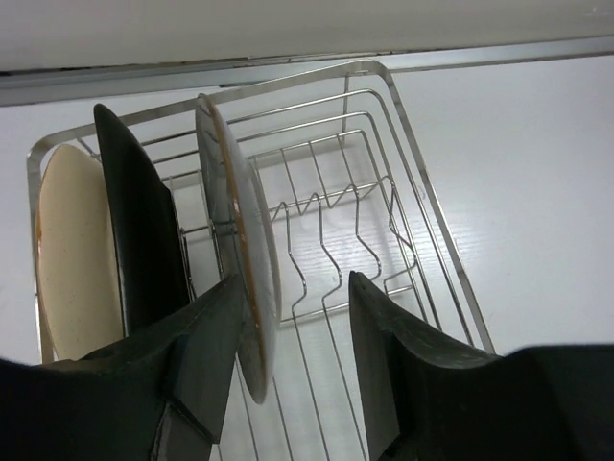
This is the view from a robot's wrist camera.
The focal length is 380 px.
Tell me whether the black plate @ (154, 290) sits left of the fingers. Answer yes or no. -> yes
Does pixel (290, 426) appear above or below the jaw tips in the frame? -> below
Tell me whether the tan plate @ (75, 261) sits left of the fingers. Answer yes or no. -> yes
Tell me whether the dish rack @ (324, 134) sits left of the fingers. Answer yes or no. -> no
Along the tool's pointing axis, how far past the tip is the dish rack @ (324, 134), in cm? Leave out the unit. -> 27.7
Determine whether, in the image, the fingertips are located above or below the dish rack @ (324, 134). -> below
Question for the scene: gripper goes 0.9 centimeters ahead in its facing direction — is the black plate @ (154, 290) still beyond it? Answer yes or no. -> yes
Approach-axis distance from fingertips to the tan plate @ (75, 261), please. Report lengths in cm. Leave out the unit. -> 3.3
